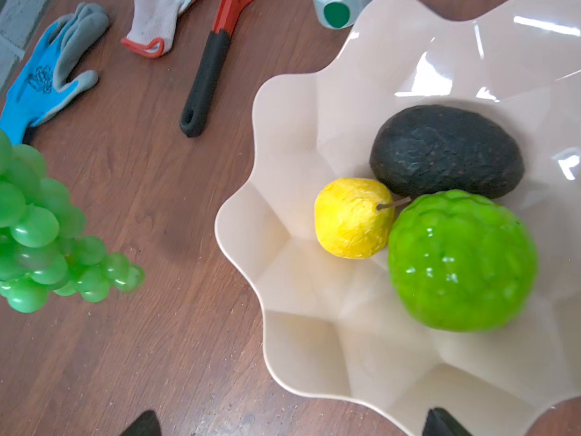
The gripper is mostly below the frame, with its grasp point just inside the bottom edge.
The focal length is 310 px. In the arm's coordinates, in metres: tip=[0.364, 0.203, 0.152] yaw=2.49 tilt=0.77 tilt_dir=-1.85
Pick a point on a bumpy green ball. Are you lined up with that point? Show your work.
Bumpy green ball: at (461, 247)
Spot straight below the gripper: (343, 381)
Gap right in the image ≈ 0.063 m
Gap up in the image ≈ 0.062 m
Image right, in the arm's axes = (cos(yaw), sin(yaw)) = (cos(2.49), sin(2.49)) = (-0.795, 0.606)
Image up, in the arm's axes = (-sin(yaw), cos(yaw)) = (-0.606, -0.795)
Move = gap right × image right + gap up × image up = 0.063 × (-0.795, 0.606) + 0.062 × (-0.606, -0.795) = (-0.088, -0.011) m
Goal = tip + move = (0.364, 0.203) + (-0.088, -0.011) = (0.276, 0.192) m
Length of the move = √((-0.088)² + (-0.011)²) = 0.089 m
Lined up (within 0.02 m)? 0.089 ≥ 0.02, so no
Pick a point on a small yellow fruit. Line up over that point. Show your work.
Small yellow fruit: at (352, 224)
Spot straight below the gripper: (343, 381)
Gap right in the image ≈ 0.009 m
Gap up in the image ≈ 0.085 m
Image right, in the arm's axes = (cos(yaw), sin(yaw)) = (cos(2.49), sin(2.49)) = (-0.795, 0.606)
Image up, in the arm's axes = (-sin(yaw), cos(yaw)) = (-0.606, -0.795)
Move = gap right × image right + gap up × image up = 0.009 × (-0.795, 0.606) + 0.085 × (-0.606, -0.795) = (-0.059, -0.062) m
Goal = tip + move = (0.364, 0.203) + (-0.059, -0.062) = (0.305, 0.141) m
Length of the move = √((-0.059)² + (-0.062)²) = 0.086 m
Lined up before moving (within 0.02 m)? 0.086 ≥ 0.02, so no
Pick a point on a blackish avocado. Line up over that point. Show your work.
Blackish avocado: at (439, 148)
Spot straight below the gripper: (343, 381)
Gap right in the image ≈ 0.062 m
Gap up in the image ≈ 0.123 m
Image right, in the arm's axes = (cos(yaw), sin(yaw)) = (cos(2.49), sin(2.49)) = (-0.795, 0.606)
Image up, in the arm's axes = (-sin(yaw), cos(yaw)) = (-0.606, -0.795)
Move = gap right × image right + gap up × image up = 0.062 × (-0.795, 0.606) + 0.123 × (-0.606, -0.795) = (-0.124, -0.060) m
Goal = tip + move = (0.364, 0.203) + (-0.124, -0.060) = (0.240, 0.143) m
Length of the move = √((-0.124)² + (-0.060)²) = 0.138 m
Lined up before moving (within 0.02 m)? 0.138 ≥ 0.02, so no
